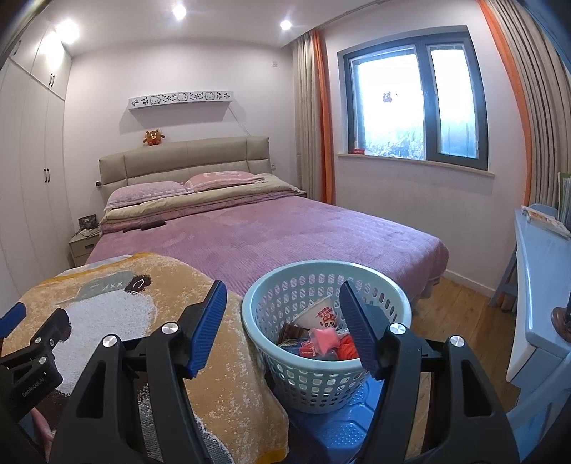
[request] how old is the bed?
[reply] I can't tell the bed's age from a photo.
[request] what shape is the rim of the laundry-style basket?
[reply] The basket's rim is round, looking oval from this angle.
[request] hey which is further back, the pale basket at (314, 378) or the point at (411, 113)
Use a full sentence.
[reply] Seen from the camera, of the pale basket at (314, 378) and the point at (411, 113) the further one is the point at (411, 113).
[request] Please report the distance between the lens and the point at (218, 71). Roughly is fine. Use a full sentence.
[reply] The point at (218, 71) is at a depth of 2.0 meters.
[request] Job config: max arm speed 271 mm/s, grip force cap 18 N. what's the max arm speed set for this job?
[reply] The max arm speed is 271 mm/s.
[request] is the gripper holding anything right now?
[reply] No, the black gripper fingers are open with nothing held between them.
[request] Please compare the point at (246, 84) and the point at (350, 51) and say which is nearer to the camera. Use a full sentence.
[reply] Of the two, the point at (246, 84) and the point at (350, 51), the one nearest the camera is the point at (350, 51).
